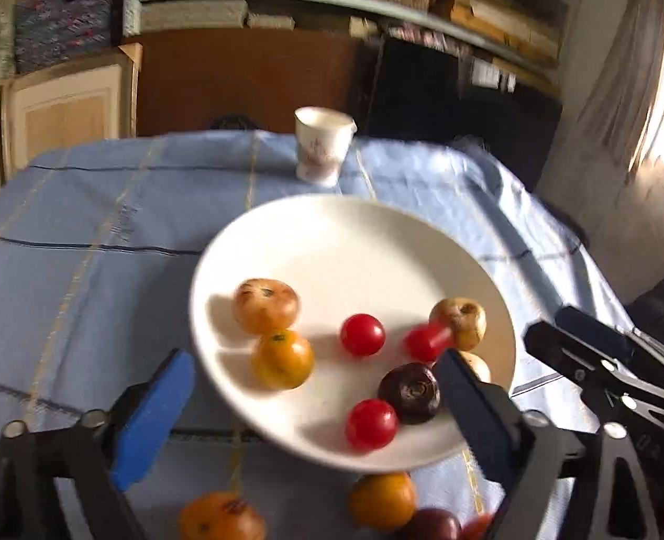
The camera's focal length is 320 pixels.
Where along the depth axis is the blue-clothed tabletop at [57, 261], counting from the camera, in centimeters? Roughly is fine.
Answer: Its depth is about 23 cm.
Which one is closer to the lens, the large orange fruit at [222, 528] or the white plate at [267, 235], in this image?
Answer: Pretty sure it's the large orange fruit.
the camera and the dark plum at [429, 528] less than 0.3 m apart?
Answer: Yes.
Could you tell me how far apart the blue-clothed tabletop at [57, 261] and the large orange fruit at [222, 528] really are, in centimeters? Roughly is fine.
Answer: roughly 28 cm
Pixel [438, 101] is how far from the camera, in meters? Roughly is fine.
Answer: Pixel [438, 101] sits about 1.07 m away.
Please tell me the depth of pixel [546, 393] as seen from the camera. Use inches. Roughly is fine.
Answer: 9 in.
